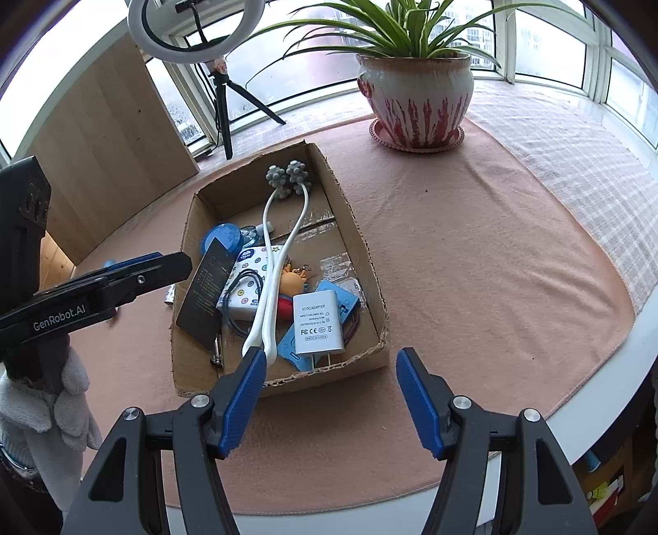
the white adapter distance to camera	186 millimetres
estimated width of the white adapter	36 millimetres
